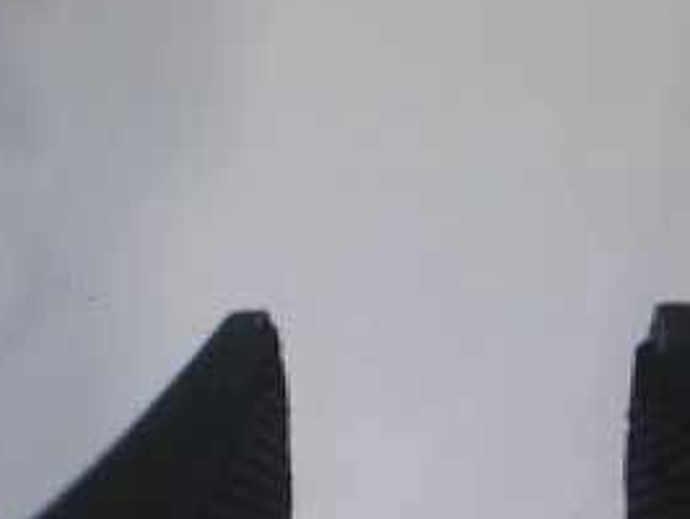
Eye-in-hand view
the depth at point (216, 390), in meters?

0.103 m

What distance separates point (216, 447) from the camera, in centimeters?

9.5 cm

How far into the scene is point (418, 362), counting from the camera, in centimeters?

30.8 cm

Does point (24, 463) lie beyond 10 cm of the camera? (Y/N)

Y

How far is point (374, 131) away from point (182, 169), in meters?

0.045 m

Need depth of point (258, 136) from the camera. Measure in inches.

11.8 in

